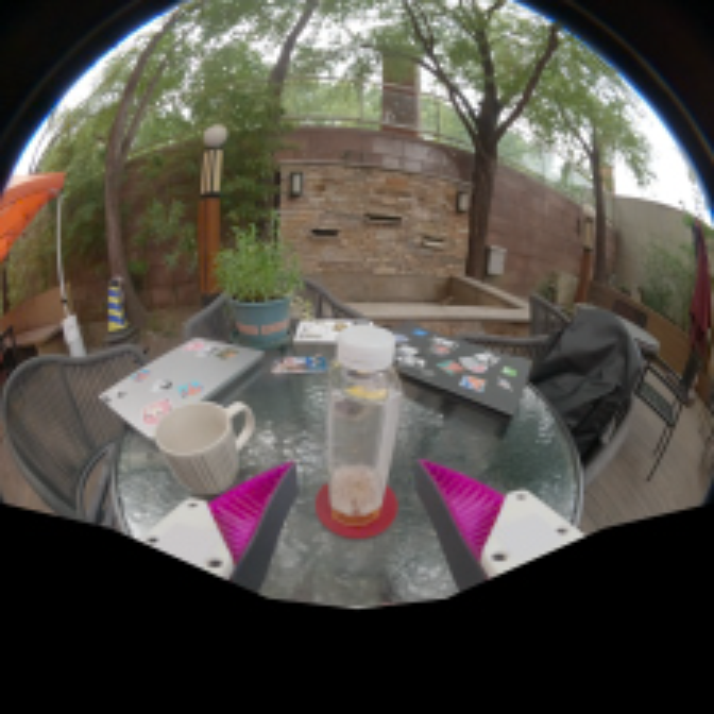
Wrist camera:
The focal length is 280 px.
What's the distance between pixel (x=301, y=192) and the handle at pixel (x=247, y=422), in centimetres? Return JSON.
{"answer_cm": 313.6}
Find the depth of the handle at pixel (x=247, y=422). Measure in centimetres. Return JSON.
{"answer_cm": 32.9}
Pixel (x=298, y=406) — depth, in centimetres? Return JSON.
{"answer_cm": 44.2}
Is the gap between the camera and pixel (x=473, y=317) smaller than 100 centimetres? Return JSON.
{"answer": false}
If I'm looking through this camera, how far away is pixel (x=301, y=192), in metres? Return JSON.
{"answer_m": 2.740}
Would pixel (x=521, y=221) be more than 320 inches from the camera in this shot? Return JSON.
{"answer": false}
